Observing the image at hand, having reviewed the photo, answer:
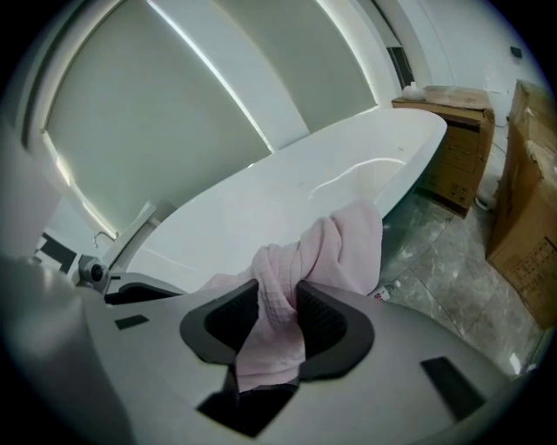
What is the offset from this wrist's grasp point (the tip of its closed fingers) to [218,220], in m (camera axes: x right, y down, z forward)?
(-0.314, -0.043, 0.527)

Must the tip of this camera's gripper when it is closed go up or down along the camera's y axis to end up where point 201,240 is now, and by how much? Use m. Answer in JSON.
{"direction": "down", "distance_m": 0.051}

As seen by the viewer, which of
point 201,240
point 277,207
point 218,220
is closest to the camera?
point 201,240

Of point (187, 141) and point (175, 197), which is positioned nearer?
point (187, 141)

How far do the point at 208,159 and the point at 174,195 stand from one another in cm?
35.9

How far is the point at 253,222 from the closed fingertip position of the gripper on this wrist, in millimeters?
621

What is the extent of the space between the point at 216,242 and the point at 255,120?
70.9 centimetres

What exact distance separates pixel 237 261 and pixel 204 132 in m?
0.781

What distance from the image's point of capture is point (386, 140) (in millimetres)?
501

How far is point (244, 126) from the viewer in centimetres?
70.4

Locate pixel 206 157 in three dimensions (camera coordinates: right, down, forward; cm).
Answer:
(-47.0, -38.2, 73.0)

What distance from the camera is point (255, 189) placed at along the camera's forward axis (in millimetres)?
671

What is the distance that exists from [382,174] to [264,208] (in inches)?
26.14

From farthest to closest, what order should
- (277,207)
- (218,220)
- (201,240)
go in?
(277,207)
(218,220)
(201,240)

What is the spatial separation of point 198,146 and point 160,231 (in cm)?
54.9

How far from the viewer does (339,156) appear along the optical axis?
67.0 centimetres

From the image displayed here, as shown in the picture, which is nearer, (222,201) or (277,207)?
(222,201)

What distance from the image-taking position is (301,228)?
0.729m

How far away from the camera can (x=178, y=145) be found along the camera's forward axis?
63.8 cm

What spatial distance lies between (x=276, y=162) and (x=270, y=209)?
0.254 meters

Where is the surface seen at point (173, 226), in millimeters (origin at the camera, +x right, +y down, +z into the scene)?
(-490, 37, 506)

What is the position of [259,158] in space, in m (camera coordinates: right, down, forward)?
(-0.143, -0.396, 0.830)

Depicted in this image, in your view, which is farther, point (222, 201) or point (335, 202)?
point (335, 202)

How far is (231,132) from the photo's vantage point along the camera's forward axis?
0.700 meters

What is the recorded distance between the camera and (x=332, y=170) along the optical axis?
2.298ft

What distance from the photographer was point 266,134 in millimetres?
680

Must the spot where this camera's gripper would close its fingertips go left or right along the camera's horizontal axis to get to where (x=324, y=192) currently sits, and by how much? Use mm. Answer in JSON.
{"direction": "right", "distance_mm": 252}
